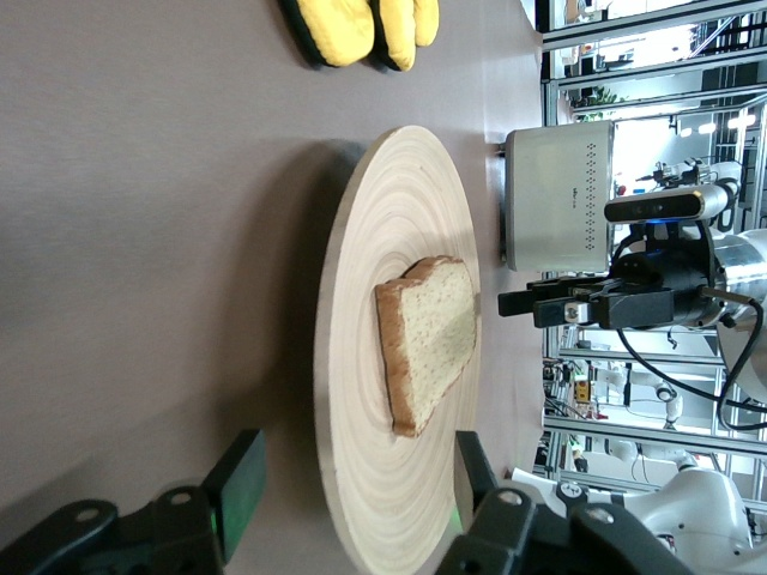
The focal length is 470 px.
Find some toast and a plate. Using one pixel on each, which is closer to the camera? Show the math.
Toast: pixel (432, 337), depth: about 36.4 cm
Plate: pixel (368, 301), depth: about 31.0 cm
Depths: 31.0 < 36.4
Closer to the camera: plate
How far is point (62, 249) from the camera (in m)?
0.144
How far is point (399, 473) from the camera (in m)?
0.337
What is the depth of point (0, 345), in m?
0.129
